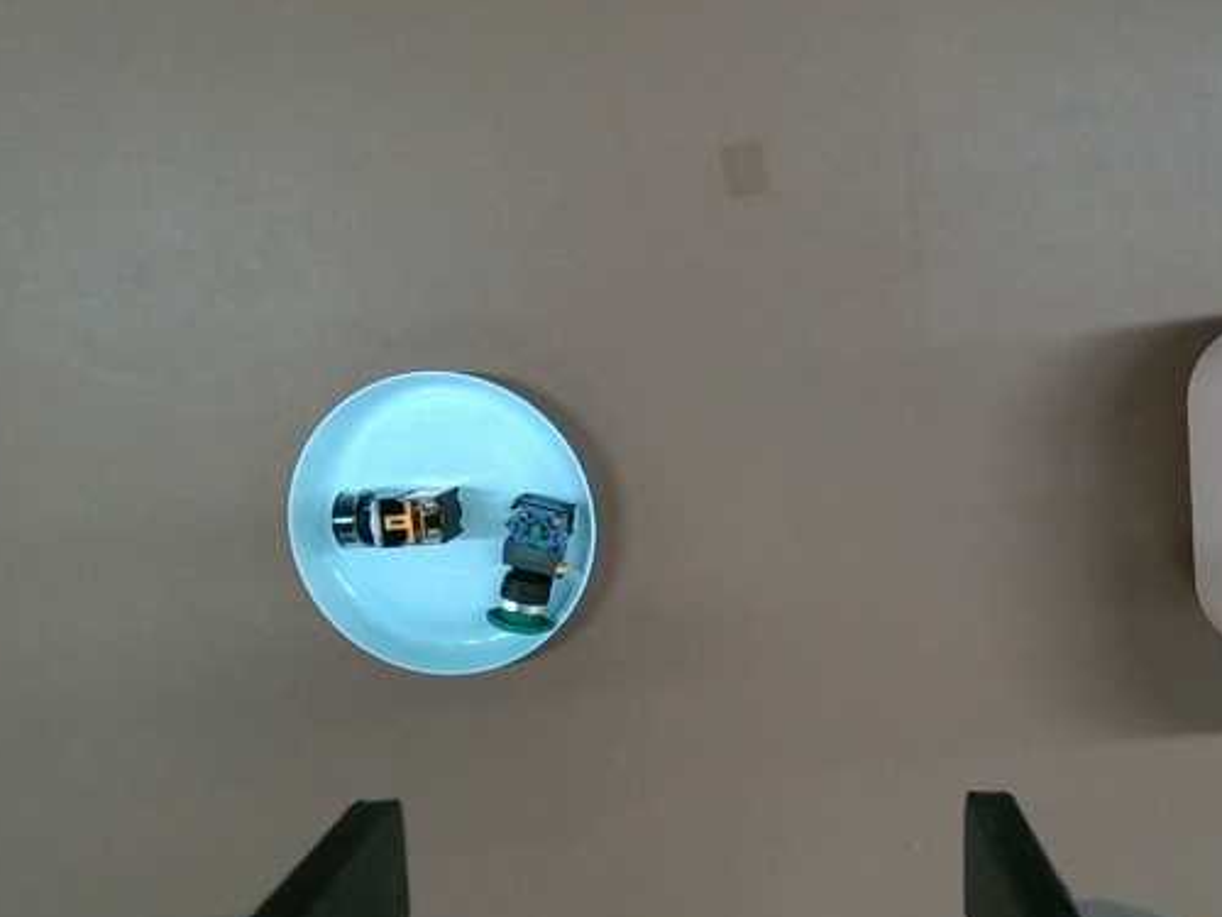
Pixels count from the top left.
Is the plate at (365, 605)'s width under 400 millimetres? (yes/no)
Yes
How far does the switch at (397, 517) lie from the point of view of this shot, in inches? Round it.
Around 21 inches
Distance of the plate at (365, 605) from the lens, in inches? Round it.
Around 23 inches
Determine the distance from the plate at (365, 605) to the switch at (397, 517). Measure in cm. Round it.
Around 8 centimetres
